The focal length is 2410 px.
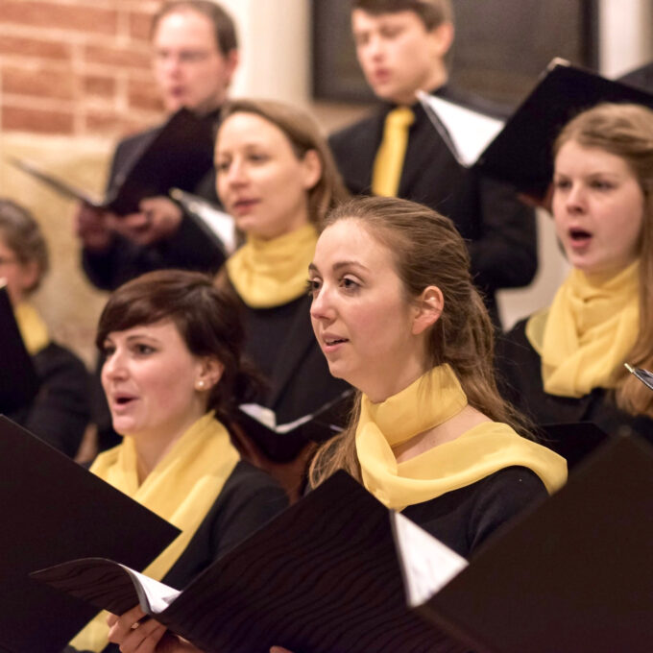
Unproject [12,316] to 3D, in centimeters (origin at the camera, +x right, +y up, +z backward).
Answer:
(-61, 2, -471)

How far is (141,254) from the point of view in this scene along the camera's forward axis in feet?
21.1

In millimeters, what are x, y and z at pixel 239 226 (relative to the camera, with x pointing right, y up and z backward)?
(-198, 229, -5496)

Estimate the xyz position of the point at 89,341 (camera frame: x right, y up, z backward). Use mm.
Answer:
(-764, -48, -7785)

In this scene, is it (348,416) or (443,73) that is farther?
(443,73)

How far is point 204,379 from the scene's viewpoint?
4.78m

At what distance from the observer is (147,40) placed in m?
7.83

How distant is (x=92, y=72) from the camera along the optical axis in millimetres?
7762

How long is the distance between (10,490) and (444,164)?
2.36m

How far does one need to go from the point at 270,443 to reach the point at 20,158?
3182 mm

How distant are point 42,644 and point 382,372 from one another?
2.37 ft

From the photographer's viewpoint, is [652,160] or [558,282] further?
[558,282]

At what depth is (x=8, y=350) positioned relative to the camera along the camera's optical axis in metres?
4.86

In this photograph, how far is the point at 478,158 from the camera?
4.82m

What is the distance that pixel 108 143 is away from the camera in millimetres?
7848

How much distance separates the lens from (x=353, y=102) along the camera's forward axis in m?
8.39

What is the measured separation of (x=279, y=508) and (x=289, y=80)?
4.04m

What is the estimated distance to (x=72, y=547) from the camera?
365 centimetres

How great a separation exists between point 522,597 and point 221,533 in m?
1.92

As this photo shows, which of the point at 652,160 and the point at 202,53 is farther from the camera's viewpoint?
the point at 202,53

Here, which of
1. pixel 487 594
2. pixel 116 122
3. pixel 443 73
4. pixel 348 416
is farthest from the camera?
pixel 116 122

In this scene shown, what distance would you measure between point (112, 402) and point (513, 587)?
2356 millimetres

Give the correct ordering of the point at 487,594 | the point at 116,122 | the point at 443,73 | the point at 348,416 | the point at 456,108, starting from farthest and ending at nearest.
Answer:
the point at 116,122 → the point at 443,73 → the point at 456,108 → the point at 348,416 → the point at 487,594
